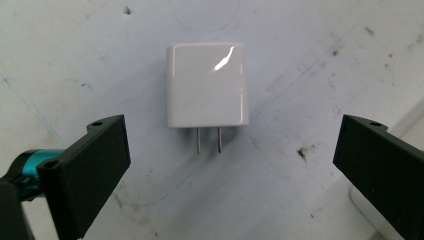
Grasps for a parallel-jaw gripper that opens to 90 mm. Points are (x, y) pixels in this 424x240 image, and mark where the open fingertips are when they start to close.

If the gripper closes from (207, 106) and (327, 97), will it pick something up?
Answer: No

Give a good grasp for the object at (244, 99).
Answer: [[154, 94], [256, 93]]

